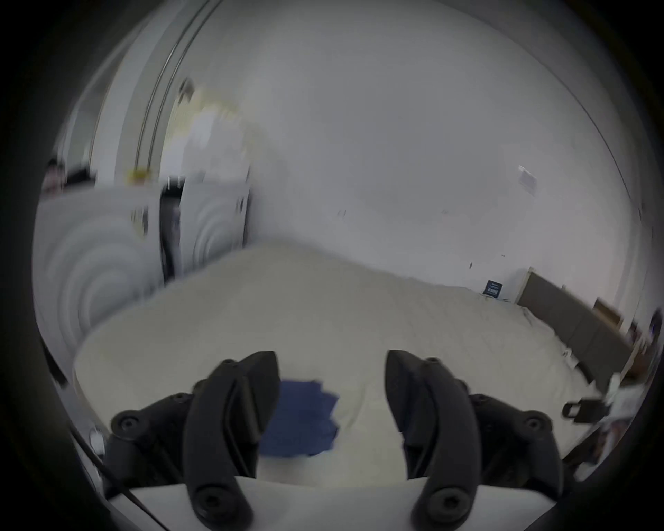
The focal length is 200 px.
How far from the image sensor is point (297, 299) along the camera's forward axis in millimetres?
677

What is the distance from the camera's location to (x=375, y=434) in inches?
11.00

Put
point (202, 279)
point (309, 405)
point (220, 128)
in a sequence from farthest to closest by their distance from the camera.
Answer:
point (220, 128) → point (202, 279) → point (309, 405)

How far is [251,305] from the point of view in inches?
22.95

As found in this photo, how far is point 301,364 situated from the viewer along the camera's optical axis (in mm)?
421

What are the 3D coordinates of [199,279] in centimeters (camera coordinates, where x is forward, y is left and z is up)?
(62.9, 49.9, -5.0)

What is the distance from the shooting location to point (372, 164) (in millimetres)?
1090

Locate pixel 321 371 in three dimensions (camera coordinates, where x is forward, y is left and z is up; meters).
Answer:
(0.414, 0.025, -0.246)

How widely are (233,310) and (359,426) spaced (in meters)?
0.46

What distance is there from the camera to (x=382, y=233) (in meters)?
1.22

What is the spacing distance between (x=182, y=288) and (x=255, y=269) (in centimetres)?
33.3

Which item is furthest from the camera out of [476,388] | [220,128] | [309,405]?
[220,128]

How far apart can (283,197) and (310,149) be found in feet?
1.20

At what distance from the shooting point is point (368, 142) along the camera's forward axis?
1.05 meters

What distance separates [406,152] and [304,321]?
1128 millimetres

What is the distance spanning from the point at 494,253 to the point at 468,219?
362 mm

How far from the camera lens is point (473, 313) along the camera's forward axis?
2.794 feet

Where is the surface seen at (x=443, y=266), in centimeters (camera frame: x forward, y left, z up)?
(122.1, -77.0, -0.4)

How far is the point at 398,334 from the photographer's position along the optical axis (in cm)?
60.6

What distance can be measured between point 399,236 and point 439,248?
0.971 feet

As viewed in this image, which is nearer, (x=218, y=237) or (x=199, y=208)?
(x=199, y=208)

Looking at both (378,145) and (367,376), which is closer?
(367,376)

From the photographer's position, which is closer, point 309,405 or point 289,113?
point 309,405
